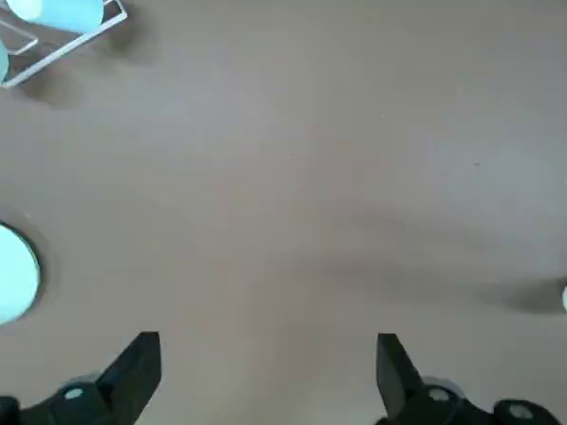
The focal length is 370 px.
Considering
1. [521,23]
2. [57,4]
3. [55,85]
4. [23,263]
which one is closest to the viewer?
[57,4]

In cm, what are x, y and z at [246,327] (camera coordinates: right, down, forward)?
(-6.6, 20.5, 65.2)

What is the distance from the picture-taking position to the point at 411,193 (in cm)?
60.6

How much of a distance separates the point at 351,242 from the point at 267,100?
0.894 ft

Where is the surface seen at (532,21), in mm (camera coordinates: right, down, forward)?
(384, -295, 562)

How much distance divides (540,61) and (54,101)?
0.779 metres

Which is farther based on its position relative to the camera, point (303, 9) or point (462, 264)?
point (462, 264)

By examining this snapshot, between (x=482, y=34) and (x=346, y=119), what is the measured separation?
246 mm

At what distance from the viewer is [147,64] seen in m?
0.592

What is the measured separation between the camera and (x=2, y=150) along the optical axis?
62.1 centimetres

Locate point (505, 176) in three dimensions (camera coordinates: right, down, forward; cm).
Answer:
(36.6, -5.9, 59.6)

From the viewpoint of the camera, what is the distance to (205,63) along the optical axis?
0.589 m

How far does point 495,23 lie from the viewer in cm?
56.5

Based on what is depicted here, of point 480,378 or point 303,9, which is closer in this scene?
point 303,9

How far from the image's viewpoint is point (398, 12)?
1.863 ft

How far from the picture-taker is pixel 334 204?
61.4cm

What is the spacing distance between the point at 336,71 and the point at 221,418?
2.129ft

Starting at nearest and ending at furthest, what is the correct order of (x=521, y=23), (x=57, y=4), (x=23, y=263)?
1. (x=57, y=4)
2. (x=521, y=23)
3. (x=23, y=263)

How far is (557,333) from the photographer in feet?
2.072

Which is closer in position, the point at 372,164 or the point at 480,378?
the point at 372,164

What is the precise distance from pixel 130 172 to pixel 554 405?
859 millimetres

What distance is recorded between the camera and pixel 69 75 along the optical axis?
0.599 meters

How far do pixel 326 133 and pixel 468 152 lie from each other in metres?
0.234
